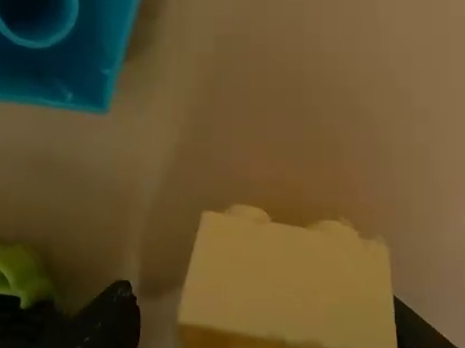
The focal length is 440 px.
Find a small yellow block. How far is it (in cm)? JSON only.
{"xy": [285, 322], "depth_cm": 6.5}
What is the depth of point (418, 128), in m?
0.091
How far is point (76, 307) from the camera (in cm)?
10.7
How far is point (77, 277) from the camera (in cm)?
10.5
